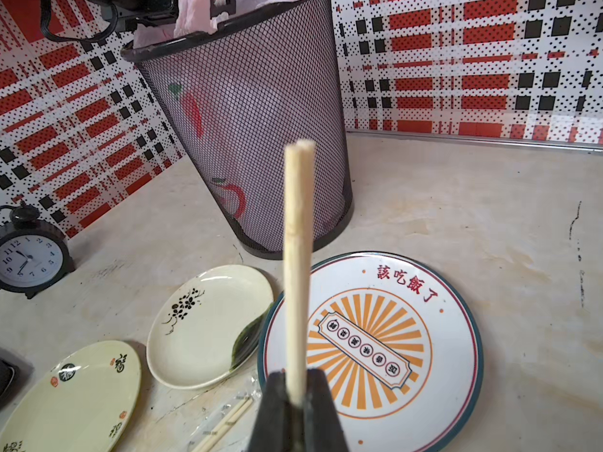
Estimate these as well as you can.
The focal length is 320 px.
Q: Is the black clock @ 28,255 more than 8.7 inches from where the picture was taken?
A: yep
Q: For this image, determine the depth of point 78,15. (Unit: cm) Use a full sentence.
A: Measured from the camera, point 78,15 is 61.0 centimeters away.
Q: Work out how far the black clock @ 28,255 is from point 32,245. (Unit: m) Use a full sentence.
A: Going straight from the black clock @ 28,255 to point 32,245 covers 0.018 meters.
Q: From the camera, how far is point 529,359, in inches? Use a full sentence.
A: The range from the camera to point 529,359 is 11.3 inches.
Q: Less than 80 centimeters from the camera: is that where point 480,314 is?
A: yep
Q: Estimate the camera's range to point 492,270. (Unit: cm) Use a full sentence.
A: Point 492,270 has a depth from the camera of 35.7 centimeters.
